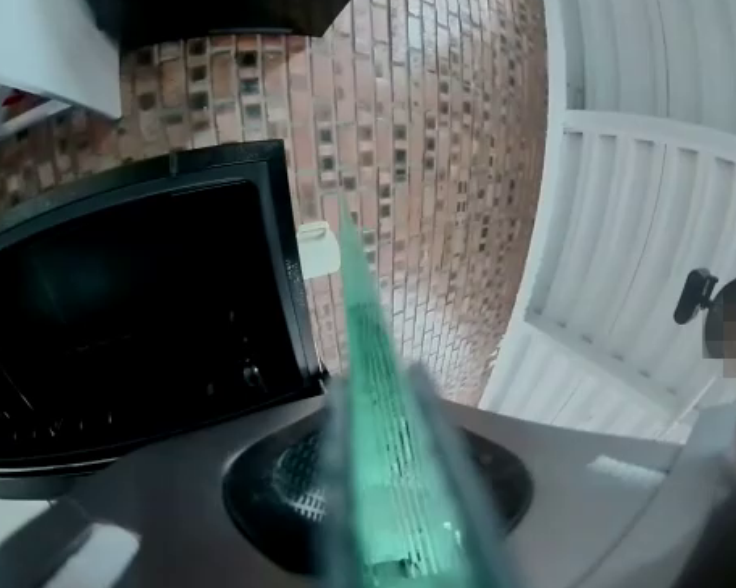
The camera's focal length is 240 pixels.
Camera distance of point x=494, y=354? ~172.3 cm.
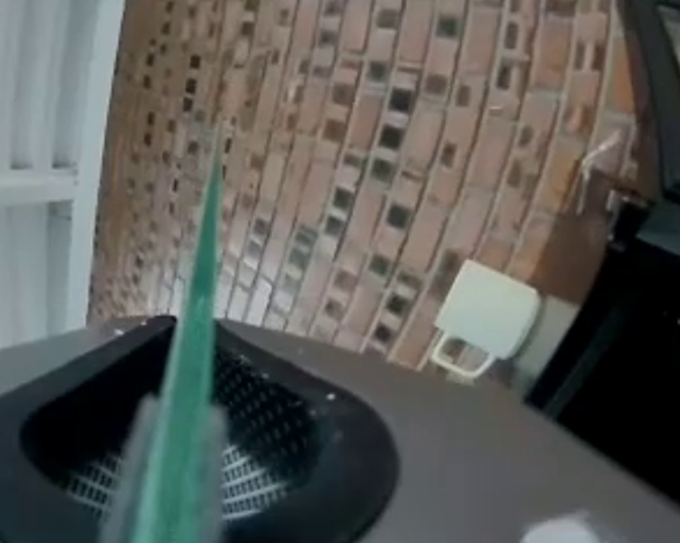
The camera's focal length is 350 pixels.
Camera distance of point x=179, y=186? ~96.9 cm.
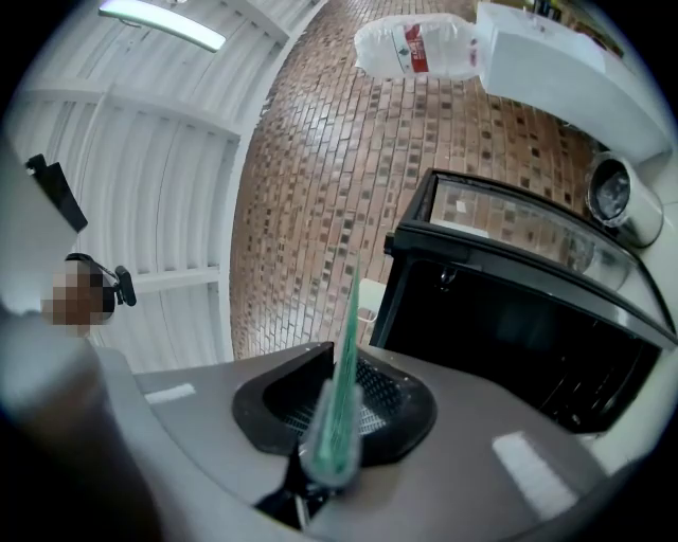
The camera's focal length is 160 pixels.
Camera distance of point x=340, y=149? ~71.8 cm.
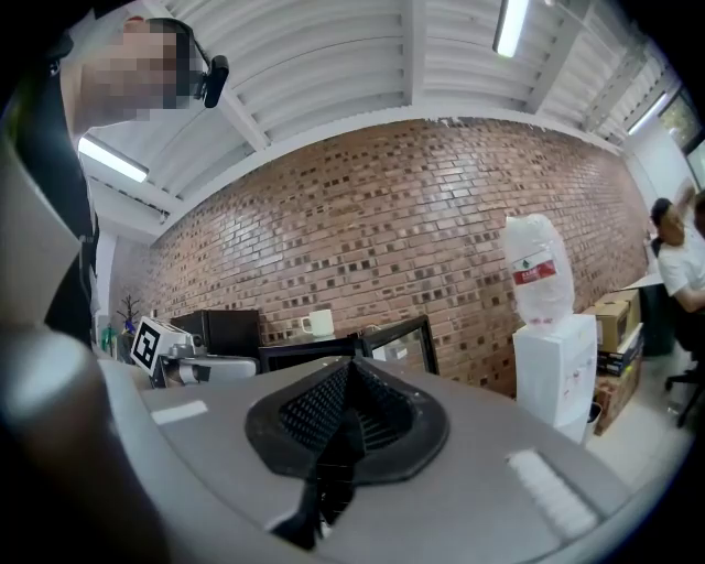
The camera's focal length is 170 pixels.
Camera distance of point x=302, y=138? ~116.6 cm.
